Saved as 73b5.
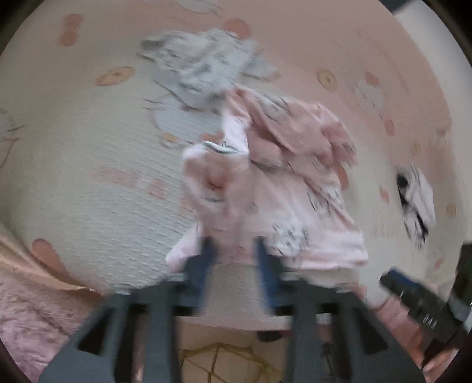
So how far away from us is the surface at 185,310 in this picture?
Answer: roughly 62 mm
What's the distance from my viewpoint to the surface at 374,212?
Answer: roughly 296 mm
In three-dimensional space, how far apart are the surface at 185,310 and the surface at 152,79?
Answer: roughly 316 mm
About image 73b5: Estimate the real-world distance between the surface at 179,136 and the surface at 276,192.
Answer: roughly 136 mm
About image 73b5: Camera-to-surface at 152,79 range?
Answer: roughly 231 mm
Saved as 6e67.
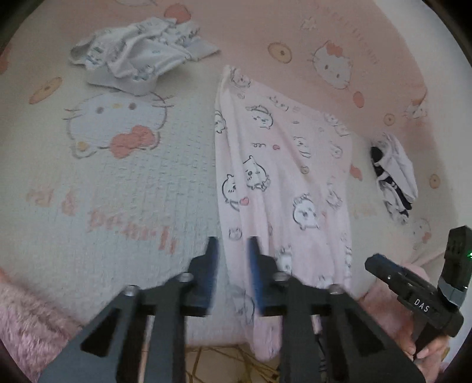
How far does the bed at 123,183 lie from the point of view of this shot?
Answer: roughly 145 mm
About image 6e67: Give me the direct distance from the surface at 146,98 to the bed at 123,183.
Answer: roughly 115 mm
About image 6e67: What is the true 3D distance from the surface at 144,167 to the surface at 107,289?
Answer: roughly 118 mm
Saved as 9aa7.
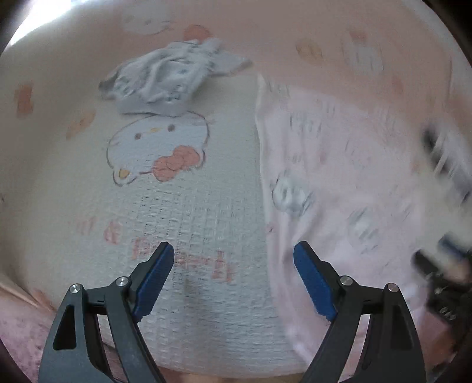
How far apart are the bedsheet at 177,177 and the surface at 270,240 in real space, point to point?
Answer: roughly 113 mm
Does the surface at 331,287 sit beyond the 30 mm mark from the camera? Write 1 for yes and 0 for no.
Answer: 1
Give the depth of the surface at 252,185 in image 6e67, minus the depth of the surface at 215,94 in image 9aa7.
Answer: -67 mm
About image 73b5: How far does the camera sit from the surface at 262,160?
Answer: roughly 174 mm
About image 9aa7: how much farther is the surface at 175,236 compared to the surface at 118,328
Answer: roughly 116 mm
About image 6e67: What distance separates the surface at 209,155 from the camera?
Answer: roughly 191 mm
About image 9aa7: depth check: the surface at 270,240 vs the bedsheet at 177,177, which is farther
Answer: the bedsheet at 177,177
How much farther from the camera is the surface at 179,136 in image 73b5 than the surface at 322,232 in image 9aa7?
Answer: 51 mm
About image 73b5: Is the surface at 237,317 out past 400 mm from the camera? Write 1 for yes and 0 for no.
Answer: 0
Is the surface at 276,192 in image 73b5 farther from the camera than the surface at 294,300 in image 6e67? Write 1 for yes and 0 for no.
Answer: 1
